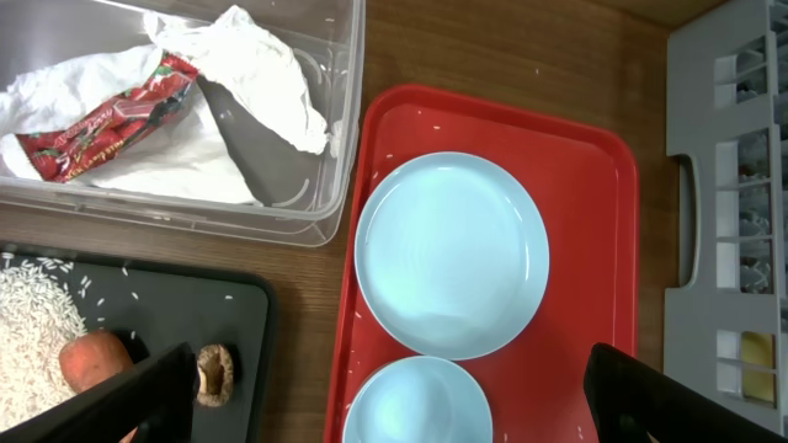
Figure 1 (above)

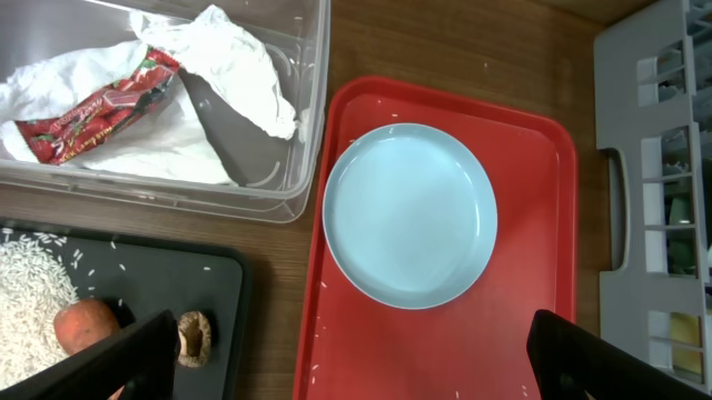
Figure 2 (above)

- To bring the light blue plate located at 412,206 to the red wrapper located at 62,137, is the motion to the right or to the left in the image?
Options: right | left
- left
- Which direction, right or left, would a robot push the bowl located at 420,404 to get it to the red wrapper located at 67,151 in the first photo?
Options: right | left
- left
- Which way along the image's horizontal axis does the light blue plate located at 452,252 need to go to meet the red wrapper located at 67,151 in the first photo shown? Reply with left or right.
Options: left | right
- left
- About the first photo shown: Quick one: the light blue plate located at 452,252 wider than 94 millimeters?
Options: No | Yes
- Yes
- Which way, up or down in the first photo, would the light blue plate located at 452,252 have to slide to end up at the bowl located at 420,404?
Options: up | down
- down
